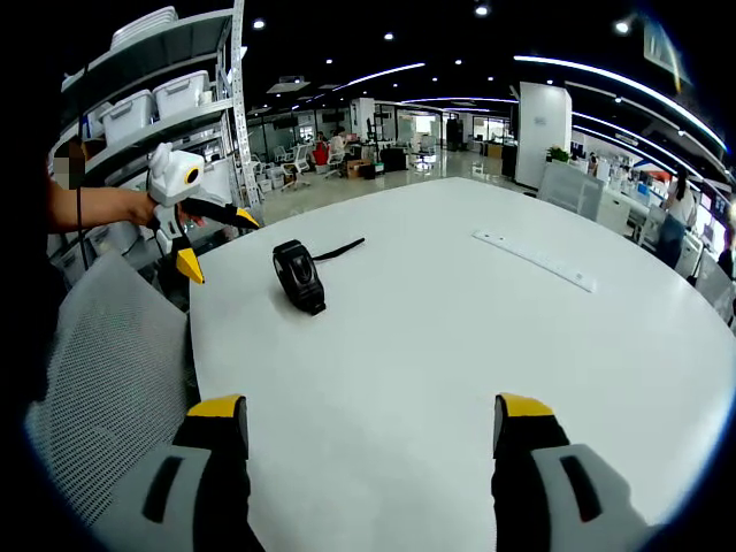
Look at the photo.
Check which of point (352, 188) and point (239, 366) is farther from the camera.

point (352, 188)

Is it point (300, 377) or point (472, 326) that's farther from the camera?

point (472, 326)

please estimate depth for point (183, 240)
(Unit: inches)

9.0

